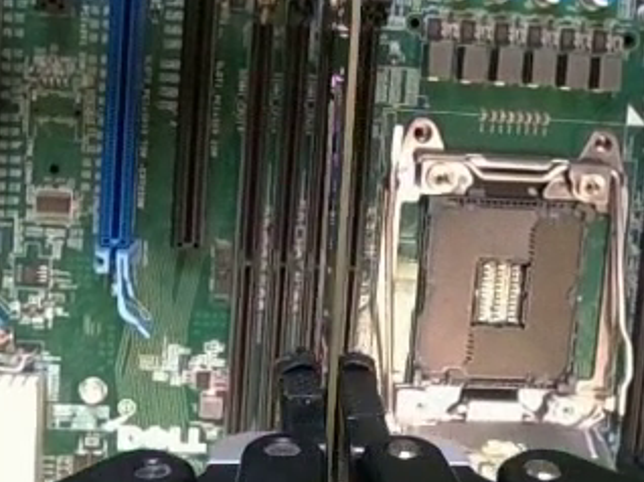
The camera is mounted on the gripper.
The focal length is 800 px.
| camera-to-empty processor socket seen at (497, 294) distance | 24 centimeters |
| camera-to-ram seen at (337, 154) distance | 23 centimeters |
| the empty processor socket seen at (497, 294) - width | 5 centimeters |
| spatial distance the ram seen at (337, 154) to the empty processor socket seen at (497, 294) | 7 centimeters |
